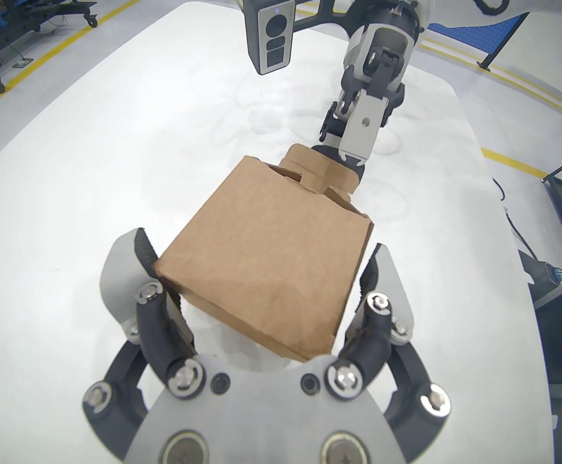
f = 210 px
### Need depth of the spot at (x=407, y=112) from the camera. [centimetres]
33.0

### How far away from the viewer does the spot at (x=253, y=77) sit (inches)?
11.9

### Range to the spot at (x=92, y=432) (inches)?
4.3

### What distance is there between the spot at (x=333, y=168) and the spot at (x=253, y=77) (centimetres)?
23.4

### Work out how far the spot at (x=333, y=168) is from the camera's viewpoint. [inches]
6.8

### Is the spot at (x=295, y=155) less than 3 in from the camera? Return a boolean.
False

